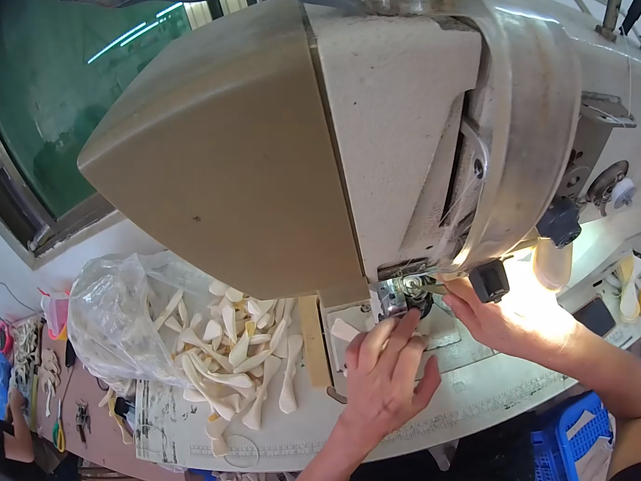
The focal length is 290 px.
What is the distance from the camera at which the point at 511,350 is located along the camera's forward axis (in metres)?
0.181

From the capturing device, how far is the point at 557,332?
0.528 ft

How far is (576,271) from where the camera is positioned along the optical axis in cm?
27.4

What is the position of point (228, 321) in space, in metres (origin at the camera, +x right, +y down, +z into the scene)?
(-0.154, 0.130, 0.443)

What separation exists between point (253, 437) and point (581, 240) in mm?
535

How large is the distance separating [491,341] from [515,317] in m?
0.031

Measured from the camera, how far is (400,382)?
0.711 ft

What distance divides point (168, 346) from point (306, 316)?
0.998ft

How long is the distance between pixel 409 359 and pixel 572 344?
144mm

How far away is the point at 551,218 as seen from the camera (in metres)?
0.087

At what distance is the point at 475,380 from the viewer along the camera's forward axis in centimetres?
34.6

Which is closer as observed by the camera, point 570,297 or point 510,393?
point 510,393

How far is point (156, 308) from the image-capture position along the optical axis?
0.553 meters

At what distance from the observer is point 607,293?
1.096 ft

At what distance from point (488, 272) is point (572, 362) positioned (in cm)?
13.5

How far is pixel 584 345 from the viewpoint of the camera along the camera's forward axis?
0.485 feet

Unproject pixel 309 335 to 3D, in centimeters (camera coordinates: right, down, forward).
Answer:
(-2.1, 15.4, 45.2)

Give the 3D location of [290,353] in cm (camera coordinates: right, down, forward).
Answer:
(-5.1, 18.0, 43.6)

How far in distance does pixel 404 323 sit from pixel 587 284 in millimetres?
430
